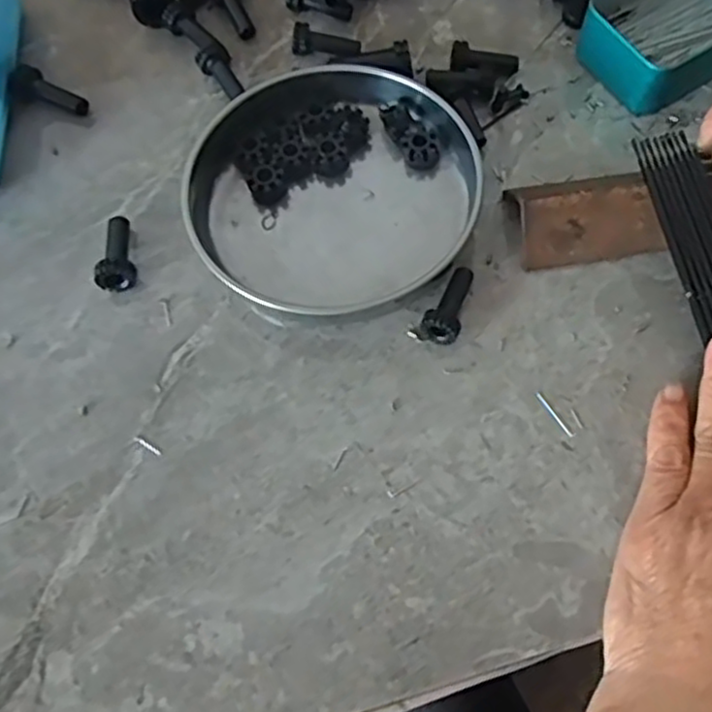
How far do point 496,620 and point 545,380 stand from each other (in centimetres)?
10.5

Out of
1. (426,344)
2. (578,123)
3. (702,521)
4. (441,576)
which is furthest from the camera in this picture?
(578,123)

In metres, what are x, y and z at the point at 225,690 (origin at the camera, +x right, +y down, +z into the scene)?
(-0.048, 0.125, 0.289)

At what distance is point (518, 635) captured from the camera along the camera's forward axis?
0.942 feet

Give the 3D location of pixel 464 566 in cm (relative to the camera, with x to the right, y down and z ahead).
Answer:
(4.5, 8.6, 30.0)

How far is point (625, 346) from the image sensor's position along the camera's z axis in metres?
0.329

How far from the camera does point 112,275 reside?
35.2cm

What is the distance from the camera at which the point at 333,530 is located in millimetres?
308

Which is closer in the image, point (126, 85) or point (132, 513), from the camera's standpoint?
point (132, 513)

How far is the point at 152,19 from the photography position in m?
0.422

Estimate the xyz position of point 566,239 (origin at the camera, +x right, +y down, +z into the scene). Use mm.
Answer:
(102, -57, 339)

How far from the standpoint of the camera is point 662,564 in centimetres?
26.8

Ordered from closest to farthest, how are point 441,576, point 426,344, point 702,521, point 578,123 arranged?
1. point 702,521
2. point 441,576
3. point 426,344
4. point 578,123

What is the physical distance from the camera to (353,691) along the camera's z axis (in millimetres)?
286

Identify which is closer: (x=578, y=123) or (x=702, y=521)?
(x=702, y=521)

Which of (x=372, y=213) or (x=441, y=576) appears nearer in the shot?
(x=441, y=576)

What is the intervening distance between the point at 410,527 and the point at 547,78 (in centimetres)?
26.4

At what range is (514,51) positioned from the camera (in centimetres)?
40.6

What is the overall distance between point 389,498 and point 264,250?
0.137 meters

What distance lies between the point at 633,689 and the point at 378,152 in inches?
11.05

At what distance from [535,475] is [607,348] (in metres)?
0.071

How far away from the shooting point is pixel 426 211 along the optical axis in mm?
362

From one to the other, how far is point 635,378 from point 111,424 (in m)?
0.237
